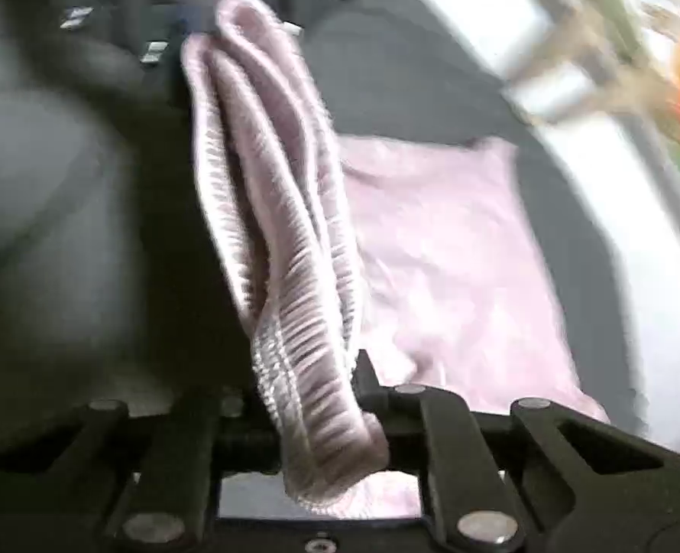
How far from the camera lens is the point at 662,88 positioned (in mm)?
674

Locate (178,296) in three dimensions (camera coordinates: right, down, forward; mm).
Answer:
(-66, 9, 228)

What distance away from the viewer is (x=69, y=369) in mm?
180

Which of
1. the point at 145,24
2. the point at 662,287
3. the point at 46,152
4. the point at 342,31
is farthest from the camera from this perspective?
the point at 662,287

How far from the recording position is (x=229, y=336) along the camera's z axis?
9.46 inches

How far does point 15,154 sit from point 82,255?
0.048 meters

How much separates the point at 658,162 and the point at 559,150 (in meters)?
0.155

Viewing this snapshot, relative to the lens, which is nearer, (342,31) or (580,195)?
(342,31)

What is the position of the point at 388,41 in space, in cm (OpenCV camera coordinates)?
(4.5, -21.0, 48.2)

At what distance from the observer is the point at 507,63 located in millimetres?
676

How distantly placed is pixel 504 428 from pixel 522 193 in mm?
544

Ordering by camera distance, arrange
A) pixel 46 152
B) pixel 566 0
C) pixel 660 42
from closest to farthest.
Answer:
pixel 46 152 → pixel 566 0 → pixel 660 42

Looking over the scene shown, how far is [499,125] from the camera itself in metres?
0.620

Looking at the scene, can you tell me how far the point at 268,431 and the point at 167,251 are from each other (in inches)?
5.89

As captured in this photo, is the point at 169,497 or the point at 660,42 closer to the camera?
the point at 169,497

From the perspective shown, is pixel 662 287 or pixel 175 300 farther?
pixel 662 287

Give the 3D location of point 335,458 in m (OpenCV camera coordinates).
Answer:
(-0.001, 0.033, 0.099)

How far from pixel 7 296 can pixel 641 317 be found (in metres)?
1.044

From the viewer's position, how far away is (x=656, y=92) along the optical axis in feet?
2.198

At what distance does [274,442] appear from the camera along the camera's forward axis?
0.324 ft

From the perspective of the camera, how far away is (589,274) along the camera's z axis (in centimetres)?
68.2

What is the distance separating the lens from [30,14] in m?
0.213

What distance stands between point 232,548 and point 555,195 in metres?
0.709
